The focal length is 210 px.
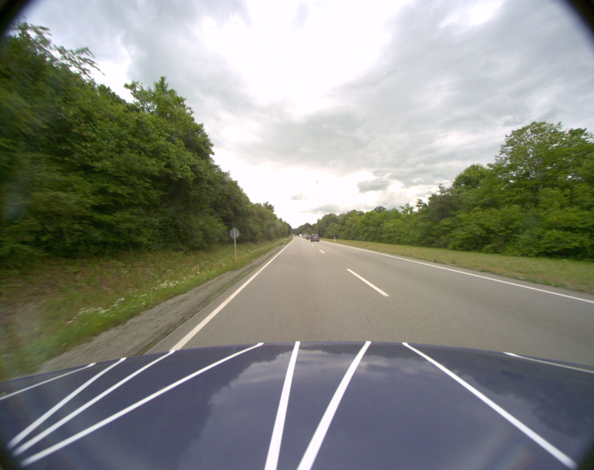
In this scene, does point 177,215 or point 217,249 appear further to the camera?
point 217,249

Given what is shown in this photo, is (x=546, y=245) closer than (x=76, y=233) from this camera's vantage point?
No

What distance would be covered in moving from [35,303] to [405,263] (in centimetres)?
1343

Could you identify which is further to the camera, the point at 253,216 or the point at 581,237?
the point at 253,216

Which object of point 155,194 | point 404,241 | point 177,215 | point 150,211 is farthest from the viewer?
point 404,241

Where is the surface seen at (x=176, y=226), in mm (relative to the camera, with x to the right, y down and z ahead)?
(-6846, -595, 11774)

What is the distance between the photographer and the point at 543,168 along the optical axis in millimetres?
18460

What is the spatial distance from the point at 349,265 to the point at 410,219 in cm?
3668

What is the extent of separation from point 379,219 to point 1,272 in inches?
2052

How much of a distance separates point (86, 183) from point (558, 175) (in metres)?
30.9

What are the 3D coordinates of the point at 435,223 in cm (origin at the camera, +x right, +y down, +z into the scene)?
(1966, -199, 2978)

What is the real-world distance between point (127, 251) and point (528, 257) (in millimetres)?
25153

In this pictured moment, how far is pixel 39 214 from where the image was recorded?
18.6 ft

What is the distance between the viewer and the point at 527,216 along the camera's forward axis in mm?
17074

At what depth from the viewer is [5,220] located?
5284 millimetres

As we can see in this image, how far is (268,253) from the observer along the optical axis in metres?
20.1

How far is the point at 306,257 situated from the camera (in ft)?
49.3

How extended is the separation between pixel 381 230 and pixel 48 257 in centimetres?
4738

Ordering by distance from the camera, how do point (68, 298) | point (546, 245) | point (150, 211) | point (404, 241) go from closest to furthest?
point (68, 298) → point (150, 211) → point (546, 245) → point (404, 241)

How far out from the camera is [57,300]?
5405 mm

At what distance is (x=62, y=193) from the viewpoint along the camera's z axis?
6469mm

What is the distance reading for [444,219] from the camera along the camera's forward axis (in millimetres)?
25493

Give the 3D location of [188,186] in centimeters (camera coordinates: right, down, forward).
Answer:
(-591, -276, 1121)
